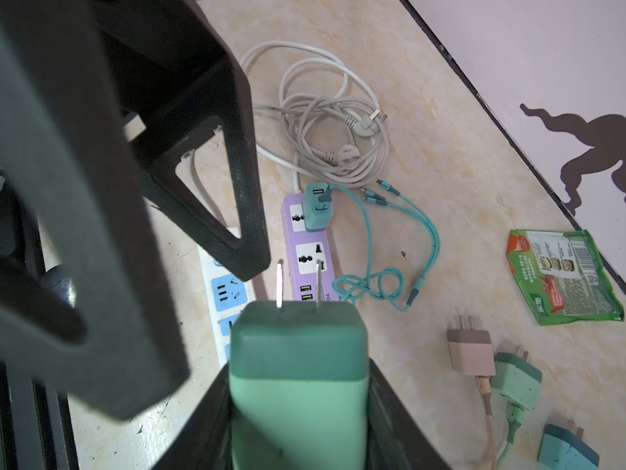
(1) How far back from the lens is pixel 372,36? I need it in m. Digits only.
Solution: 0.503
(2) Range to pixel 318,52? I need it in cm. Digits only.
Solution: 45.5
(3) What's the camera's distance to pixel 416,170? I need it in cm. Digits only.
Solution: 42.2
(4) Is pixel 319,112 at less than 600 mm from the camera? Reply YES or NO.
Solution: YES
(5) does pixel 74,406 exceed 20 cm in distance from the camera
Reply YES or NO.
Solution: YES
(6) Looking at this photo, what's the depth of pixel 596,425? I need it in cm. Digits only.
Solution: 35.4
